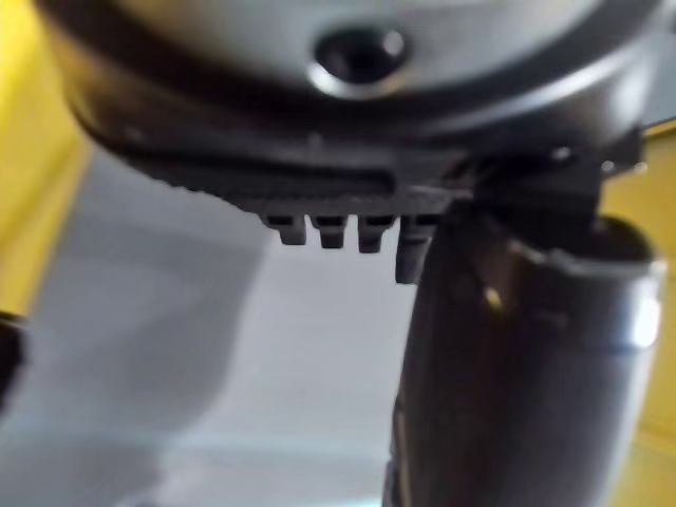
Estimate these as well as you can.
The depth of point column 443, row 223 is 5.8 cm.
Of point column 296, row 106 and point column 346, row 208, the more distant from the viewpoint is point column 346, row 208.
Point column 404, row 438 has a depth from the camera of 6.6 cm.
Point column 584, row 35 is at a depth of 3.9 cm.
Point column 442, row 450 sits 5.5 cm from the camera.
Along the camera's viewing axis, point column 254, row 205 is 7.3 cm out.
